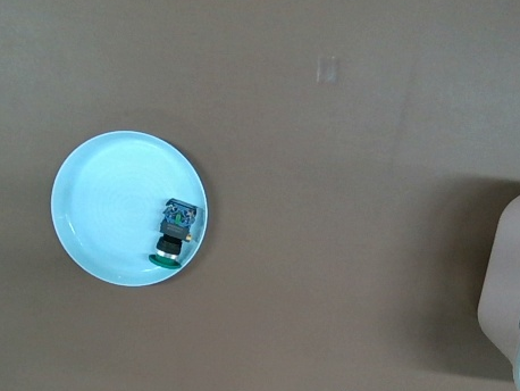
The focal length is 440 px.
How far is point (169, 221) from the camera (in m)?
0.50
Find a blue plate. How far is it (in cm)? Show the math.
Pixel: (107, 209)
Edges: (51, 208), (208, 208)
Size in the image = 208 - 51 = 157 px
Real size ≈ 18.4 cm
Depth = focal length * real size / size in the image = 440 * 18.4 / 157 = 51.6 cm
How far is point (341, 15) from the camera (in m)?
0.48
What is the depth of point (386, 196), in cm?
52.0
